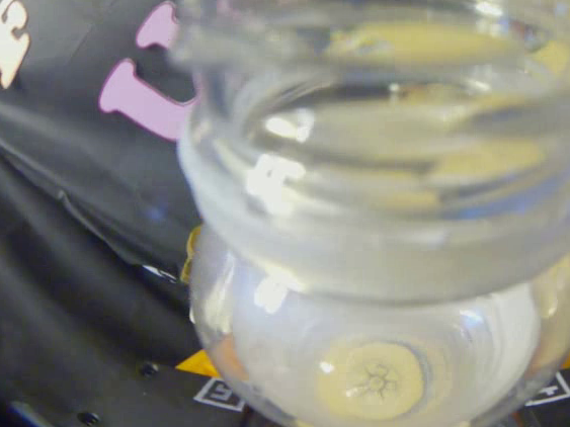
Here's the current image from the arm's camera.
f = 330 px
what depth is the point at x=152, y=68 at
About 64.1 cm.
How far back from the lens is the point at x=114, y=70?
About 64.1 cm.
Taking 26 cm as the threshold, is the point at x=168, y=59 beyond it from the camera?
Yep.
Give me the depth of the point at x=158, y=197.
About 80.5 cm.
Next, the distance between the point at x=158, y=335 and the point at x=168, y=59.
About 77.7 cm.
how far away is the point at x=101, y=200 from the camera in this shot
About 81.2 cm.
